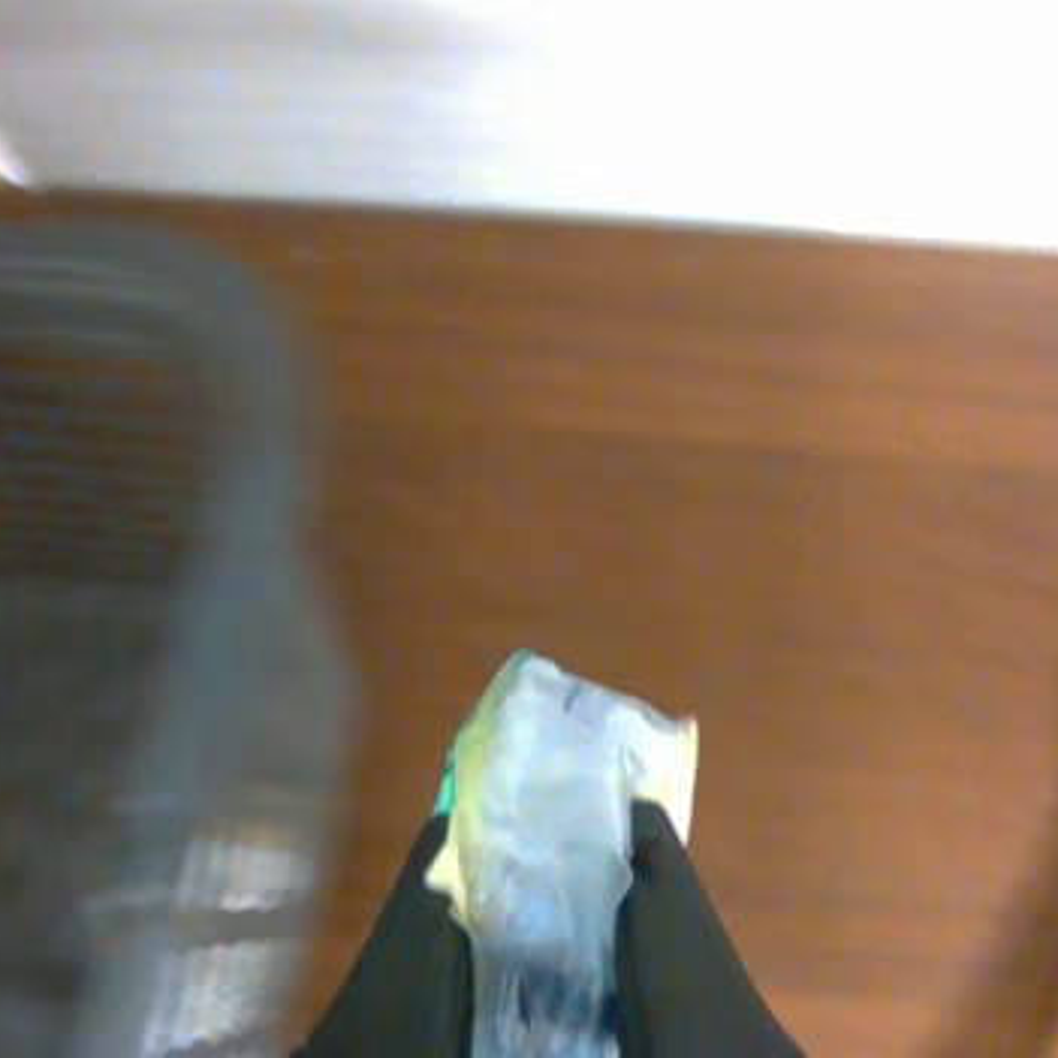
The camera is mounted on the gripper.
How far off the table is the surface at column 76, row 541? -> The surface at column 76, row 541 is 5.6 cm above the table.
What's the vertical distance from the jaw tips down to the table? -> The tool tip's height over the table is 35.6 cm.
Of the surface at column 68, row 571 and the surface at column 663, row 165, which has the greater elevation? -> Of the surface at column 68, row 571 and the surface at column 663, row 165, the surface at column 663, row 165 is higher.
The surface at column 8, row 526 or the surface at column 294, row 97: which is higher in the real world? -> The one that's higher is the surface at column 294, row 97.
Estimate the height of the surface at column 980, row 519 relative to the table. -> Relative to the table, the height of the surface at column 980, row 519 is 0.0 cm.
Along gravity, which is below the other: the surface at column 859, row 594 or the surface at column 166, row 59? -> The one that's lower is the surface at column 859, row 594.
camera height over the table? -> The camera is 45.7 cm above the table.
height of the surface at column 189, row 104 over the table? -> Relative to the table, the height of the surface at column 189, row 104 is 10.0 cm.
